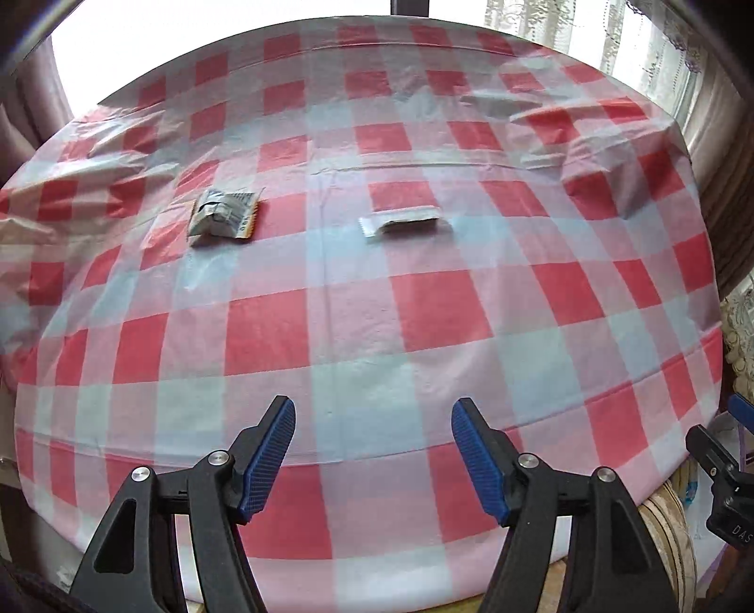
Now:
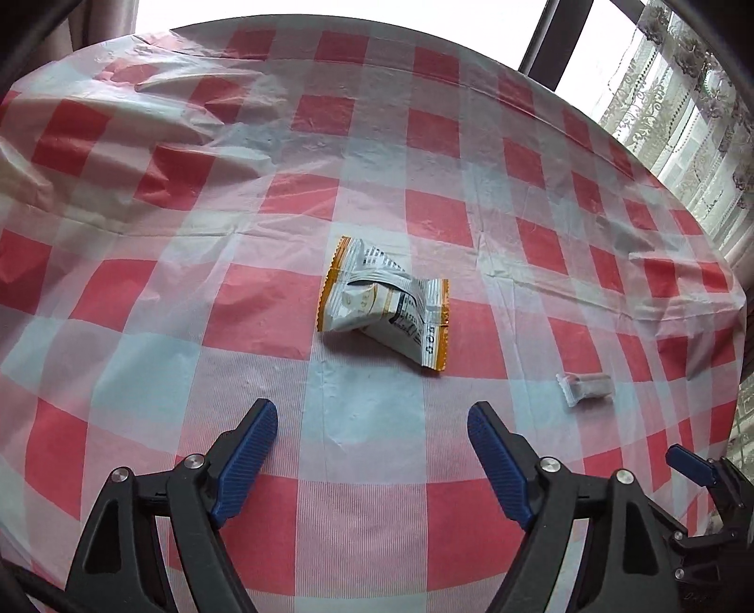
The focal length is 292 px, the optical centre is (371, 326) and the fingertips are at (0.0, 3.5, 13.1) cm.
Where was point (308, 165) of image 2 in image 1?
[201, 158]
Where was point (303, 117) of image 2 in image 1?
[196, 129]
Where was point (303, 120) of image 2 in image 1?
[195, 130]
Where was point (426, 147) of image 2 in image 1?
[278, 110]
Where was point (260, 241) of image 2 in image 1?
[170, 212]
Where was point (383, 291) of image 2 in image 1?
[208, 206]
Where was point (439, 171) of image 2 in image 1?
[288, 122]
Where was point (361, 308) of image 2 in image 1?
[198, 220]
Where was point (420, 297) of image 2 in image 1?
[236, 203]
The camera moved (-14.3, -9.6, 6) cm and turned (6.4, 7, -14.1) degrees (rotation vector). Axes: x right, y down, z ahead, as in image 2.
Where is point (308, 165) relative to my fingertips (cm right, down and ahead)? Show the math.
Same point in image 1: (201, 158)
Lens distortion: too large to triangulate
Depth by eye ≈ 22.2 cm
Right of the camera ≈ -5.5 cm
Down from the camera ≈ -13.9 cm
From the fingertips = (right, down, depth) - fingertips = (-5.5, -13.9, 22.2) - (0.0, 3.5, 13.1) = (-5.5, -17.4, 9.1) cm
If I closed now, would that point be between the fingertips? no
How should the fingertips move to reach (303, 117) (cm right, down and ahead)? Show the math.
Same point in image 1: (196, 129)
Lens distortion: too large to triangulate
Depth by eye ≈ 22.6 cm
Right of the camera ≈ -6.6 cm
Down from the camera ≈ -20.4 cm
From the fingertips = (right, down, depth) - fingertips = (-6.6, -20.4, 22.6) - (0.0, 3.5, 13.1) = (-6.6, -23.9, 9.5) cm
If I closed now, would that point be between the fingertips? no
